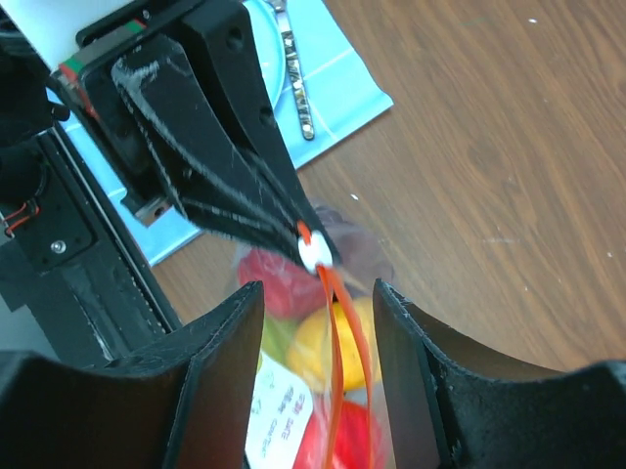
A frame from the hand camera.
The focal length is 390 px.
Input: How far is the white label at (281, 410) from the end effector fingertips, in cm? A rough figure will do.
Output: approximately 13 cm
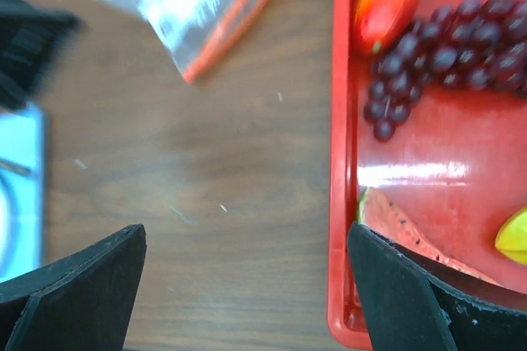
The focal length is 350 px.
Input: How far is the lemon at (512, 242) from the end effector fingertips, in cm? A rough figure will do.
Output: approximately 25 cm
